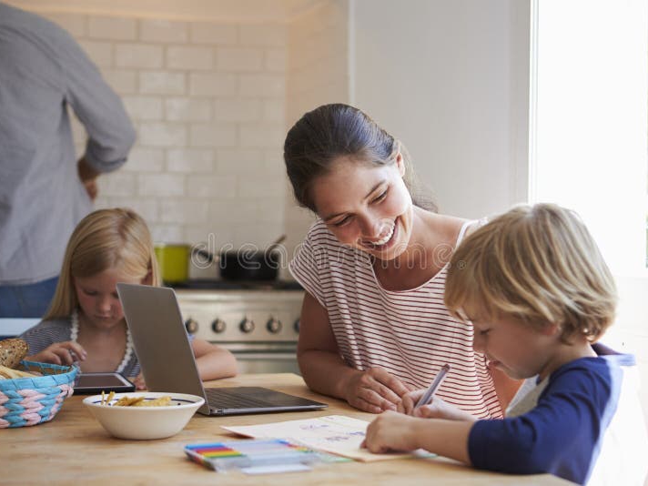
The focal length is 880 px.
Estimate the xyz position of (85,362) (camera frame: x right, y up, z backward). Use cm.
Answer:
(-64, -32, -238)

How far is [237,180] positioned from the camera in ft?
14.7

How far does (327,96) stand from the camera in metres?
3.92

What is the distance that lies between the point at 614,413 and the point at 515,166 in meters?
1.38

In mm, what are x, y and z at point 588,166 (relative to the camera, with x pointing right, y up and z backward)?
(744, 216, -2486)

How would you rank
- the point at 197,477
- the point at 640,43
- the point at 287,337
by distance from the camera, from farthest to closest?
the point at 287,337
the point at 640,43
the point at 197,477

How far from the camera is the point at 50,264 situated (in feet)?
9.81

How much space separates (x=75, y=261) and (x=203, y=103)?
217 cm

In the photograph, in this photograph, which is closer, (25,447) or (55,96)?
(25,447)

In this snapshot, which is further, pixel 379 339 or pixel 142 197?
pixel 142 197

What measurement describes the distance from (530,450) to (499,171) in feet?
5.28

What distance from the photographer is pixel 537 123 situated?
2532mm

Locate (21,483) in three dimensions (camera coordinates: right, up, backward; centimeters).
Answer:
(-40, -32, -118)

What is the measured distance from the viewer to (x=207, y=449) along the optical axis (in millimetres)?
1317

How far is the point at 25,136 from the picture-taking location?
9.67 feet

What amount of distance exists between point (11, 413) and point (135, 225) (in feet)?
3.30

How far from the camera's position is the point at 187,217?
444cm

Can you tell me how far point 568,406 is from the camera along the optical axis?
124 cm

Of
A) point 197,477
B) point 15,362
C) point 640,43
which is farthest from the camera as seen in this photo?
point 640,43

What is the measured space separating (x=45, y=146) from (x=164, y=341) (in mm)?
1477

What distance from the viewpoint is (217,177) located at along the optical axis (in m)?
4.46

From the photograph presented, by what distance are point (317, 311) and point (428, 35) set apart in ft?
4.38

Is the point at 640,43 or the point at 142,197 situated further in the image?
the point at 142,197
